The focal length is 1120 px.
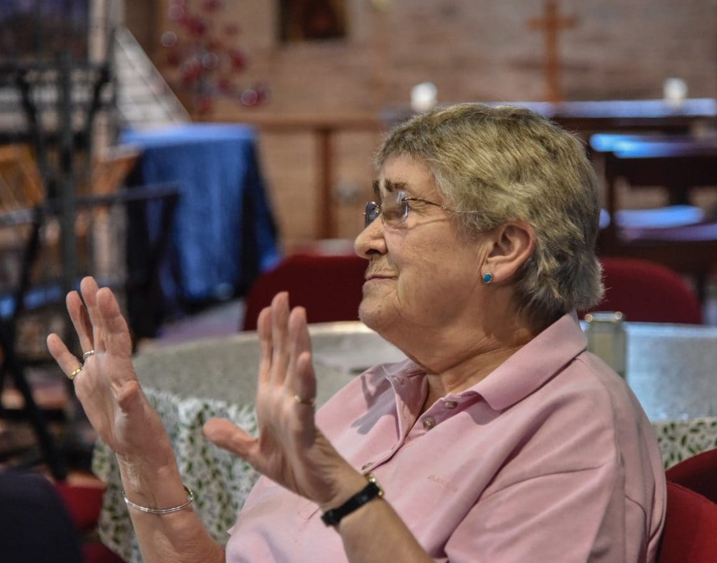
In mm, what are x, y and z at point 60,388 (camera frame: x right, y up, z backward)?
(-1302, -467, -4914)

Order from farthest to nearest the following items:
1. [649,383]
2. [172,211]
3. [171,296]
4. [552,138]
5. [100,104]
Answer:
[171,296] → [172,211] → [100,104] → [649,383] → [552,138]

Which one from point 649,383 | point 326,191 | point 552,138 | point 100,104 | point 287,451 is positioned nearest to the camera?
point 287,451

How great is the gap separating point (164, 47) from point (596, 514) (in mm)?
10006

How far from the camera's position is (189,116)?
9080mm

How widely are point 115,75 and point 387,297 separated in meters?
2.96

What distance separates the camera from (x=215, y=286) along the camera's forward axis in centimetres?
643

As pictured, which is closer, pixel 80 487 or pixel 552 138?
pixel 552 138

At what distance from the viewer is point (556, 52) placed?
9.94 metres

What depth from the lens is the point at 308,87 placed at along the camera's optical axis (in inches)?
411

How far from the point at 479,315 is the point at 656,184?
3.46 meters

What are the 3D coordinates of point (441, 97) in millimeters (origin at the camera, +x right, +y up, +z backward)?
(762, 1697, -10326)

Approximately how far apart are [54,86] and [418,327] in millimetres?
3061

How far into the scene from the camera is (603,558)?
1084 mm

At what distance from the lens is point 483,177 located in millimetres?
1303

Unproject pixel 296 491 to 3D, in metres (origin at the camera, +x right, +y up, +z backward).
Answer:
(-0.06, -0.20, -1.09)

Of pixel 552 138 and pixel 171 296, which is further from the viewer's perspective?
pixel 171 296

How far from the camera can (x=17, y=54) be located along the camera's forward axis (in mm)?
3940

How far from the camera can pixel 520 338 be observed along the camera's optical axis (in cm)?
136

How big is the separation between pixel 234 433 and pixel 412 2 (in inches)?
378

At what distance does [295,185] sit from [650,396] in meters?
8.81

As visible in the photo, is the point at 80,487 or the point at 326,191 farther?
the point at 326,191

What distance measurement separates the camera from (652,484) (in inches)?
46.4
